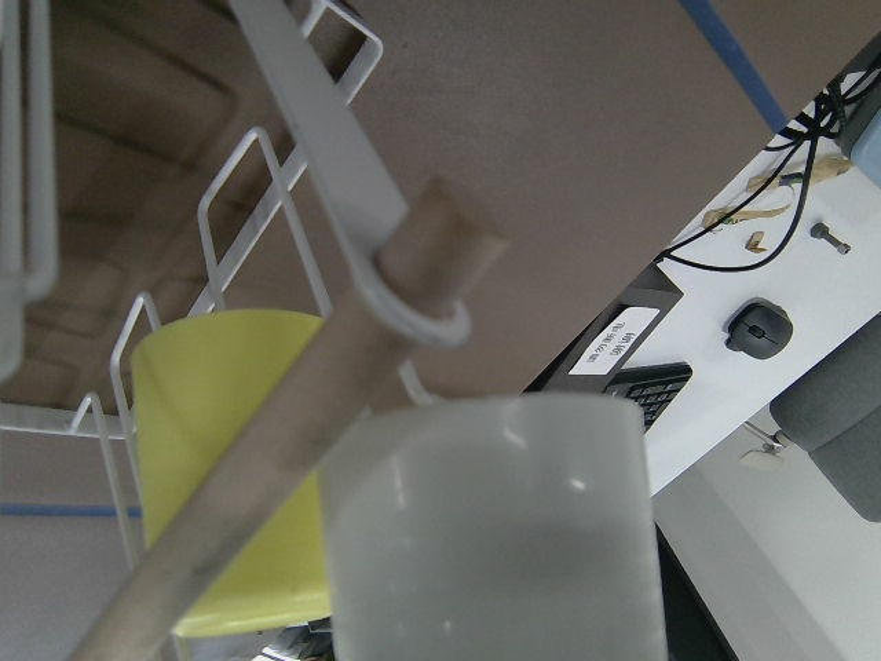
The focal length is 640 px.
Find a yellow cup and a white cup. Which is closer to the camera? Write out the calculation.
Yellow cup: at (207, 371), depth: about 17.9 cm
White cup: at (490, 529), depth: about 10.1 cm
Depths: 10.1 < 17.9
Answer: white cup
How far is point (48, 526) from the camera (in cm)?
36.0
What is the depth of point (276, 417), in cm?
9.6
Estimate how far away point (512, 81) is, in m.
0.276
